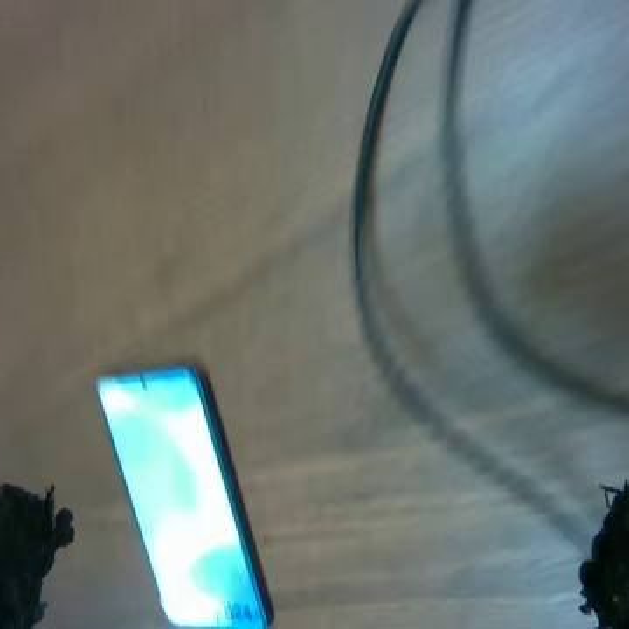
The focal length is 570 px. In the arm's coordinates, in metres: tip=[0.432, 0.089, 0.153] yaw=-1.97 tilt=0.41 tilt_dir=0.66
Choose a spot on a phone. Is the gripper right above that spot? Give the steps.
Phone: pixel (158, 402)
Going straight down, the gripper lands at: (469, 310)
Error right in the image ≈ -0.165 m
Error up in the image ≈ -0.066 m
Image right, in the arm's axes = (cos(yaw), sin(yaw)) = (cos(-1.97), sin(-1.97)) = (-0.389, -0.921)
Image up, in the arm's axes = (-sin(yaw), cos(yaw)) = (0.921, -0.389)
Move = error right * image right + error up * image up = -0.165 * (-0.389, -0.921) + (-0.066) * (0.921, -0.389) = (0.003, 0.178) m
Target = tip + move = (0.432, 0.089) + (0.003, 0.178) = (0.435, 0.267) m
Distance to move = sqrt(0.003^2 + 0.178^2) = 0.178 m
Lined up (within 0.02 m)? 0.178 >= 0.02, so no
